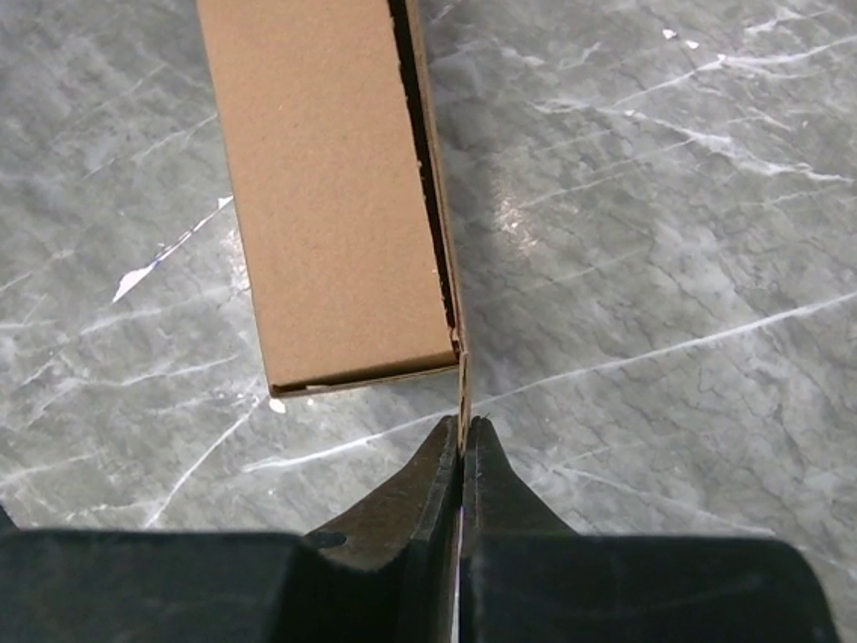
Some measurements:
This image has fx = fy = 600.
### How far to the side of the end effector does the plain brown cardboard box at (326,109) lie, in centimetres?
3.6 centimetres left

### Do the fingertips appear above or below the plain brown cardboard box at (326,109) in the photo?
below

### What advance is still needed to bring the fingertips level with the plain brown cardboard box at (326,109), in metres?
0.064 metres

